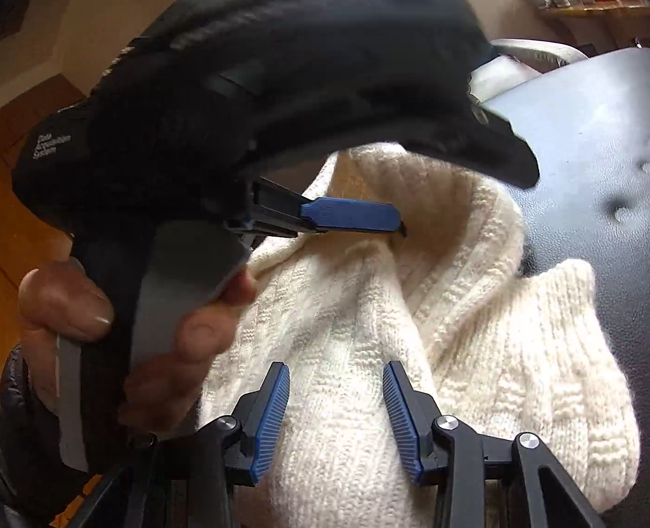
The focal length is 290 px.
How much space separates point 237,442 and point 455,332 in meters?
0.096

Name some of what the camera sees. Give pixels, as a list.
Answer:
- cream knitted sweater [434,339]

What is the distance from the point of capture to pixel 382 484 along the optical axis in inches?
2.73

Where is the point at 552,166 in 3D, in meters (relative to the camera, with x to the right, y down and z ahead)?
(0.196, -0.092, 0.180)

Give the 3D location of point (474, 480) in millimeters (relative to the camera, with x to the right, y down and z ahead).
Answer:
(35, 50, 46)

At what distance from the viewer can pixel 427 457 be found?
6.1cm

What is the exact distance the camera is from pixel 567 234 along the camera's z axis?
13.6 centimetres

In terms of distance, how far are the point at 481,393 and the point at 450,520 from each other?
0.064m

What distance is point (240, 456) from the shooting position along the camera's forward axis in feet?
0.202

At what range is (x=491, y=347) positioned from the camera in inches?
3.90

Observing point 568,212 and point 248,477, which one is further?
point 568,212

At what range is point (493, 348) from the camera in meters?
0.098

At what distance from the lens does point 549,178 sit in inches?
6.95

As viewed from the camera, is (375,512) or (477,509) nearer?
(477,509)

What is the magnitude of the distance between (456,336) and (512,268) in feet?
0.140

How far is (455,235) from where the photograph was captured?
0.447ft

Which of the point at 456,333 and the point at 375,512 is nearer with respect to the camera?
the point at 375,512

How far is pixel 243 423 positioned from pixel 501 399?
91mm
